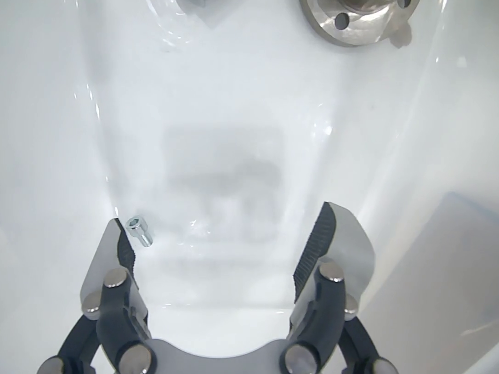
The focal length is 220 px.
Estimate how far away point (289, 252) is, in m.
0.171
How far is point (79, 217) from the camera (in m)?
0.147
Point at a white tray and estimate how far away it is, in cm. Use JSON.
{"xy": [423, 151], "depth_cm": 13.3}
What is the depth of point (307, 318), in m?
0.069
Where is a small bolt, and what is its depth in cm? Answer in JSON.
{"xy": [139, 231], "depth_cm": 15.0}
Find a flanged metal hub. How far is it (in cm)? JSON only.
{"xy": [362, 1], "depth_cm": 8.2}
